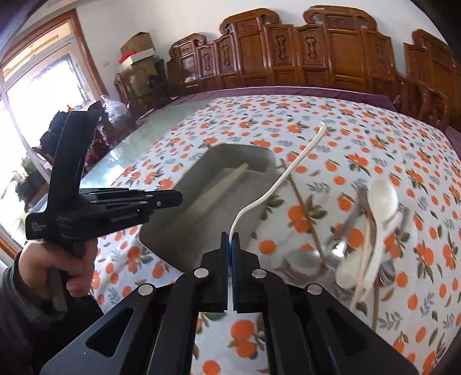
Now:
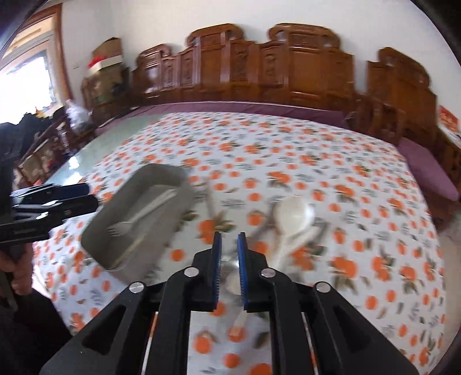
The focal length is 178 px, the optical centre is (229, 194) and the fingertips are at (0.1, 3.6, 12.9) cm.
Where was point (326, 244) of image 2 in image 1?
[409, 231]
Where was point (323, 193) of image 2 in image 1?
[398, 178]
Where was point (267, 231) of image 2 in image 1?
[360, 216]
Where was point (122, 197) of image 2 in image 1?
[190, 182]
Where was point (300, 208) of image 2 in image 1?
[387, 192]
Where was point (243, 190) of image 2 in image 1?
[327, 173]
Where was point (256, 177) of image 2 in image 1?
[335, 160]
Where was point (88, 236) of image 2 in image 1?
[150, 228]
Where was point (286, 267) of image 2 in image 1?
[383, 254]
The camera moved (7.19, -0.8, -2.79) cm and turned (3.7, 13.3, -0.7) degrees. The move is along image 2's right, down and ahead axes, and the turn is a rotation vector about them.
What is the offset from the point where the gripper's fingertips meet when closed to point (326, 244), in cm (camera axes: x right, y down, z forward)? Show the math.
Match in image 1: (409, 231)
Lens distortion: too large to triangulate
Estimated depth ≈ 22.6 cm
Right of the camera ≈ 14.3 cm
Down from the camera ≈ 7.3 cm
Offset = (right, down, depth) − fingertips = (14.3, 7.3, 22.6) − (0.1, 3.6, 12.9) = (14.2, 3.7, 9.7) cm
Is that point where the fingertips would close? no
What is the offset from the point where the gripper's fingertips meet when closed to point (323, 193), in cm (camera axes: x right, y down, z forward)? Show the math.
Match in image 1: (398, 178)
Lens distortion: too large to triangulate
Estimated depth ≈ 29.9 cm
Right of the camera ≈ 17.6 cm
Down from the camera ≈ -0.2 cm
Offset = (right, down, depth) − fingertips = (17.6, -0.2, 29.9) − (0.1, 3.6, 12.9) = (17.5, -3.8, 17.0) cm
Is that point where the fingertips would close? no
